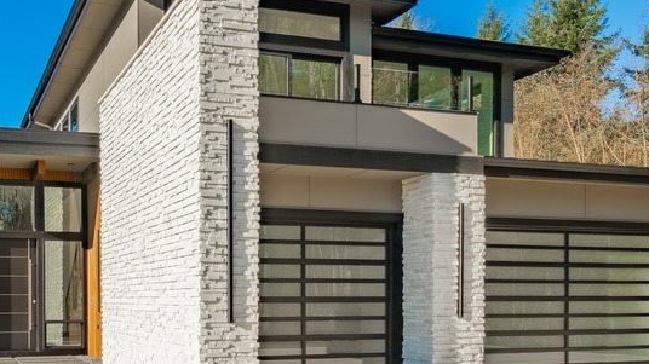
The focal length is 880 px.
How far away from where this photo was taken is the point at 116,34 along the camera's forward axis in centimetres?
1532

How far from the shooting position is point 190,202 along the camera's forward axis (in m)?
10.4

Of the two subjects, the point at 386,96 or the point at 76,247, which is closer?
the point at 386,96

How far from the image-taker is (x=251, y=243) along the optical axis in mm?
10376

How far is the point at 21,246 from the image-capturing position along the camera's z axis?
15.8m

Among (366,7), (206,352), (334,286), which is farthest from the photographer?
(366,7)

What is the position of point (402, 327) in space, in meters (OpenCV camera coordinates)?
(1.15, 2.14, 13.14)

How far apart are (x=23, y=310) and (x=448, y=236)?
798cm

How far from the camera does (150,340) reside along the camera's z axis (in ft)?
39.5

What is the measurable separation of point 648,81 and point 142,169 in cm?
1928

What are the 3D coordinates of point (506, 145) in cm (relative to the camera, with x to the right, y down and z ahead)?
(367, -73, 1789)

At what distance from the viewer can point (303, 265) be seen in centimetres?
1294

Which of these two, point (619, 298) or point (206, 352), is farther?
point (619, 298)

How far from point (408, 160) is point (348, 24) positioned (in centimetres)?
395

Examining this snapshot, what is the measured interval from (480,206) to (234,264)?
4.09 meters

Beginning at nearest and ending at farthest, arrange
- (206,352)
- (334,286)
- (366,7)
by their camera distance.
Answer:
(206,352) < (334,286) < (366,7)

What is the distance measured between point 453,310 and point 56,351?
7.63m

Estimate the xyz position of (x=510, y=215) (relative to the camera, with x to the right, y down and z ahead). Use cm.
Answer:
(293, 53, 1405)

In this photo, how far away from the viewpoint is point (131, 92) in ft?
44.3

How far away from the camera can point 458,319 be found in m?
12.3

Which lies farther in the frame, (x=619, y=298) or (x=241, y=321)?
(x=619, y=298)

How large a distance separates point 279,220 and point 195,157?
276 centimetres

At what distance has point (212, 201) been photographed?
10194 millimetres
